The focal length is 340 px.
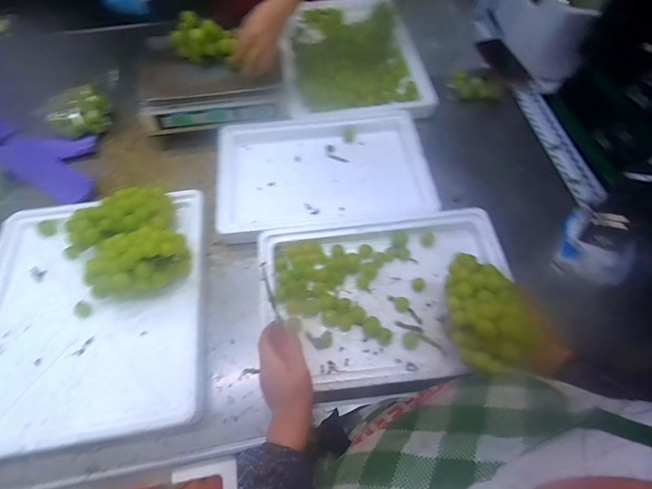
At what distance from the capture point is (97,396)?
53.1cm

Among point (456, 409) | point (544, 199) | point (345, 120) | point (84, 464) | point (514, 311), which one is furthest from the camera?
point (345, 120)

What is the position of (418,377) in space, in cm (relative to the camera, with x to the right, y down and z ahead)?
(14.0, 20.2, 52.3)

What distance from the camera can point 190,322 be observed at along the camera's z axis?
58.3 cm

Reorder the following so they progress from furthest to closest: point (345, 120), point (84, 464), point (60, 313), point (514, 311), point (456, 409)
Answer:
point (345, 120), point (60, 313), point (84, 464), point (514, 311), point (456, 409)

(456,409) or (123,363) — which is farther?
(123,363)

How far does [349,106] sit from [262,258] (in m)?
0.45

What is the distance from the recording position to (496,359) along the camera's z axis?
1.491ft

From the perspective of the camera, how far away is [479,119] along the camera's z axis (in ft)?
2.80

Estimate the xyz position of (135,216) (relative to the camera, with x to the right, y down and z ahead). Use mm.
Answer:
(-341, -50, 613)

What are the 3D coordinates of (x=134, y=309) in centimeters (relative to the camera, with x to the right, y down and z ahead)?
(-33.8, 11.5, 60.6)

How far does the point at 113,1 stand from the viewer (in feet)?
2.34

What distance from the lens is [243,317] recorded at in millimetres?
612

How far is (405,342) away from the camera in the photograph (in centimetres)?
57.6

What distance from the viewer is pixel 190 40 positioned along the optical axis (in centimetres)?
75.5

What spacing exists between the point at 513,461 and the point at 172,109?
0.83 m

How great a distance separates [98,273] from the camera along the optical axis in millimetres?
559

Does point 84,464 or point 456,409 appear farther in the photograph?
point 84,464

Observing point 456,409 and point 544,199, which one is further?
point 544,199

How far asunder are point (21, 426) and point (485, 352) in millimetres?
678

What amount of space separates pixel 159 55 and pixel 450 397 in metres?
0.98

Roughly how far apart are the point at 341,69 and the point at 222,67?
0.30 meters

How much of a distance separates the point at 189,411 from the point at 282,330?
19.2 centimetres
